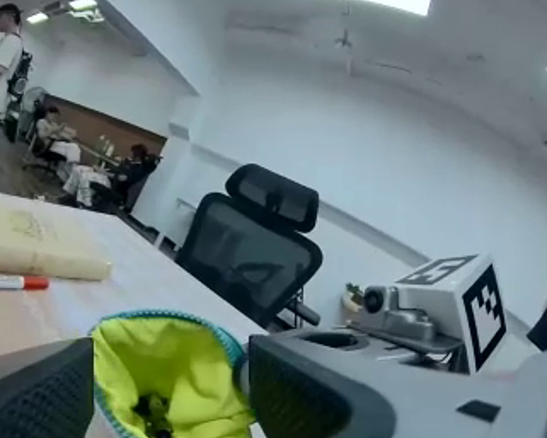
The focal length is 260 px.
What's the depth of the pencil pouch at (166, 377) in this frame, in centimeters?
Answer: 12.0 cm.
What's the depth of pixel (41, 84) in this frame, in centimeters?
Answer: 350.3 cm.
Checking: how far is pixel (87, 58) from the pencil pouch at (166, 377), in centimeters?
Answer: 615.5 cm.
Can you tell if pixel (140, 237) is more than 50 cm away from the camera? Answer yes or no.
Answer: Yes.
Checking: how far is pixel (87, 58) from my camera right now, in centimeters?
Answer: 380.4 cm.
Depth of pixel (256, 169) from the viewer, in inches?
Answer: 40.3 in.
